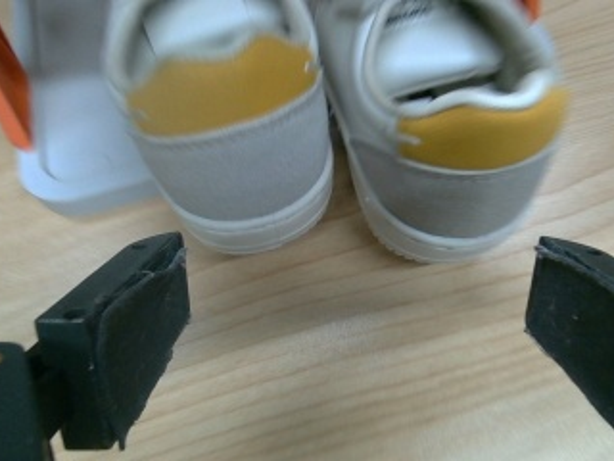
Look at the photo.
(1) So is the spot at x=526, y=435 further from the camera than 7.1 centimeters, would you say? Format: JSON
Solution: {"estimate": true}
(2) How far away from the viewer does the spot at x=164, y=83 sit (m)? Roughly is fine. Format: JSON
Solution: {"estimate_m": 0.10}
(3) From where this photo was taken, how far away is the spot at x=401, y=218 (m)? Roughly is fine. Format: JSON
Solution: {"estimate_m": 0.13}
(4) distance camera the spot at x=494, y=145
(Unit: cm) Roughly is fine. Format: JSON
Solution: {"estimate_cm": 10}
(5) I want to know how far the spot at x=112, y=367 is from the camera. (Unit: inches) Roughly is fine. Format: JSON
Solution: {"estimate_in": 3}
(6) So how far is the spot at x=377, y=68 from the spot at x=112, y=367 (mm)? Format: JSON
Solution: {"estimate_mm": 95}
